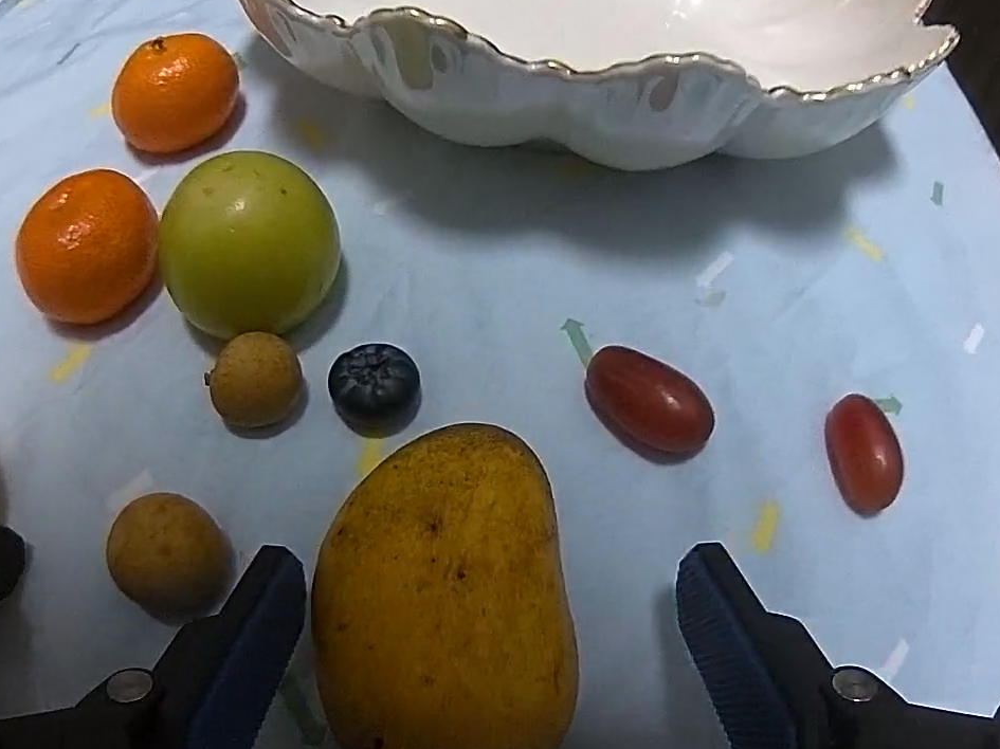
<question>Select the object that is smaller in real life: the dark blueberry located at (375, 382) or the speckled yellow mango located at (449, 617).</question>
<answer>the dark blueberry</answer>
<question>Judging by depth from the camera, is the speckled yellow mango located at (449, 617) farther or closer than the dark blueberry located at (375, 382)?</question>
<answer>closer</answer>
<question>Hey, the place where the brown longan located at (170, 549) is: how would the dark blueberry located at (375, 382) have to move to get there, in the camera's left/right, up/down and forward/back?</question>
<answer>left by 1.5 inches, down by 1.3 inches and back by 1.2 inches</answer>
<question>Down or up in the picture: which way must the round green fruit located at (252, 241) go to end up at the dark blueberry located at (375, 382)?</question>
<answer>down</answer>
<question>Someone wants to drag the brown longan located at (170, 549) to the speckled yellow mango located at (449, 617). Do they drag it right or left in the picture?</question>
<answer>right</answer>
